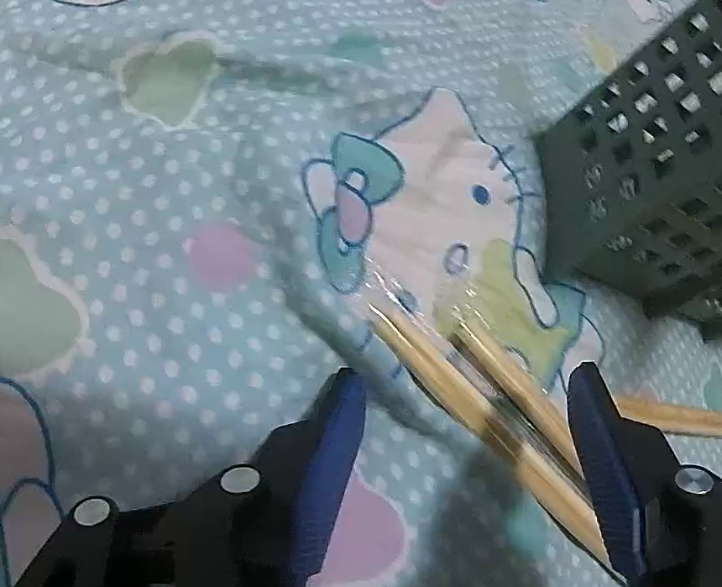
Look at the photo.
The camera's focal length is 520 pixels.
The range from the camera to point (54, 219) is 10.4 cm.
From where the picture was taken, point (569, 564) is about 13.0 cm away.
Measured point to point, point (483, 188) and point (213, 271) are 9.3 cm apart.
